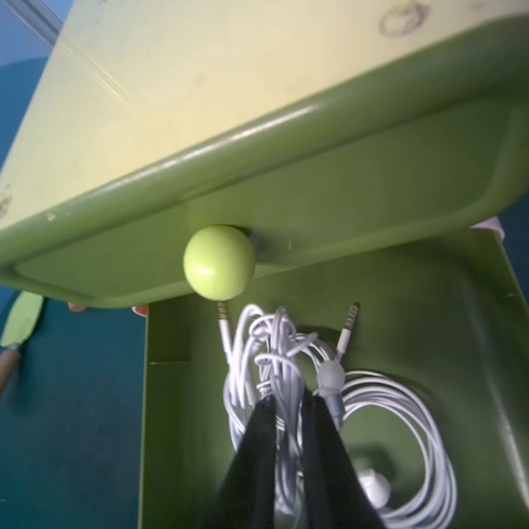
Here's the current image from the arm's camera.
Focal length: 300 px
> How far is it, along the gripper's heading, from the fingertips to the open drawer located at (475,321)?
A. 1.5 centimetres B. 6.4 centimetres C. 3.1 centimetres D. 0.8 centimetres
B
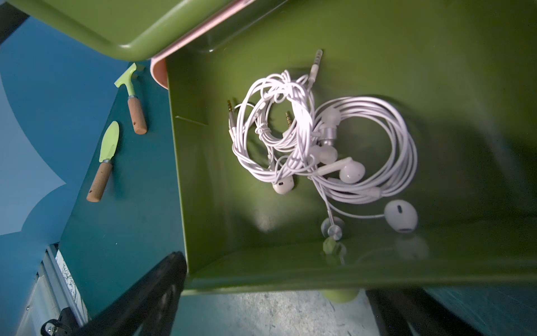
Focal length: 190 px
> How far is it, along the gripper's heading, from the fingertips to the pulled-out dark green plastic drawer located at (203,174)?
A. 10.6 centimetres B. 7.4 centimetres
B
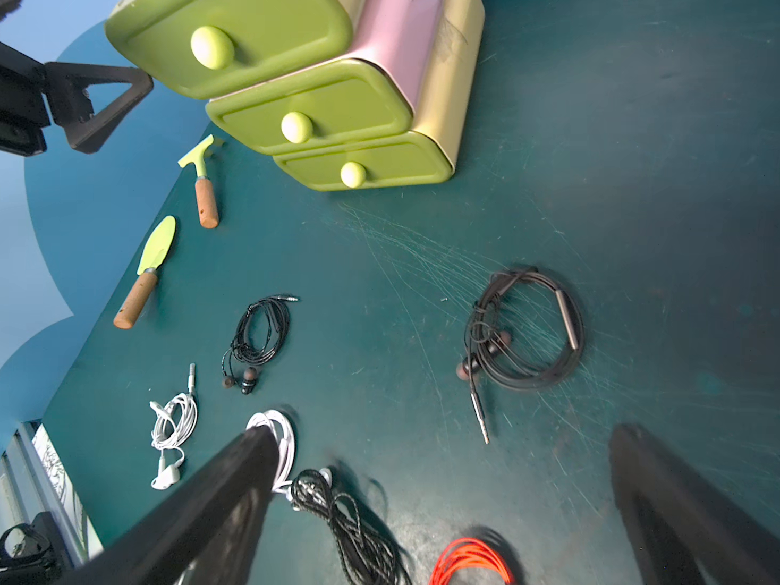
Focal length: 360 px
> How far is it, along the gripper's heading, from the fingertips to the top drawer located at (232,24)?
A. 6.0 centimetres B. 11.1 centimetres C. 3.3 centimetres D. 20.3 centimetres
D
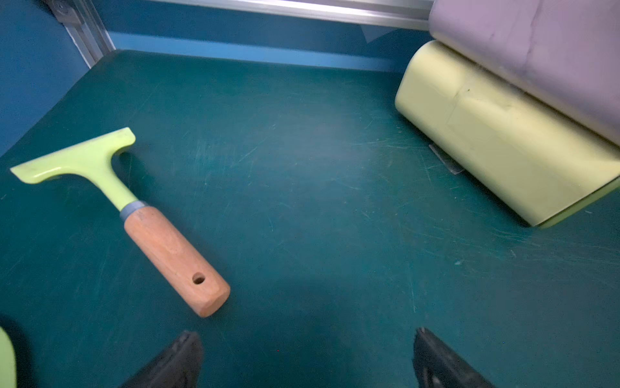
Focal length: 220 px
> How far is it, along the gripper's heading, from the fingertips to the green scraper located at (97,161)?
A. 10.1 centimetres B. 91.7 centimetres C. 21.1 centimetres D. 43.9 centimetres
A
